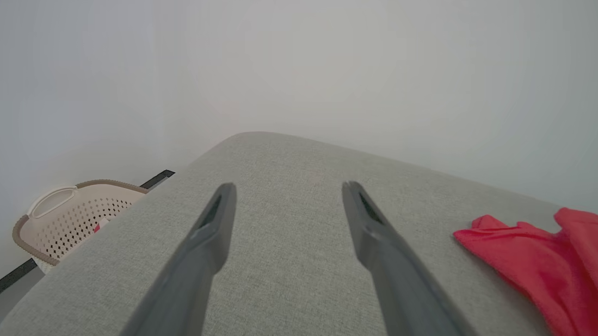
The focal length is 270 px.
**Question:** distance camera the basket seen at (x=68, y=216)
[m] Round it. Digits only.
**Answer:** 0.60

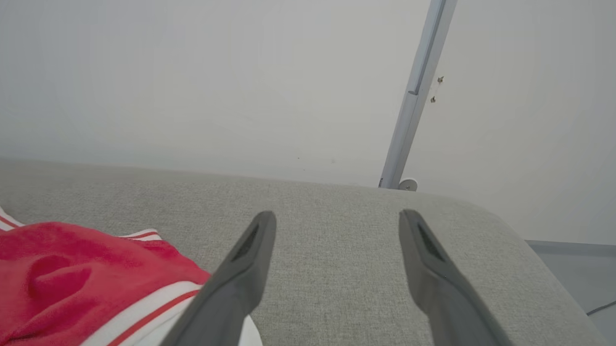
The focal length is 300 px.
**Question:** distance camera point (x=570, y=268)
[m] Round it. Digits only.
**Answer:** 0.85

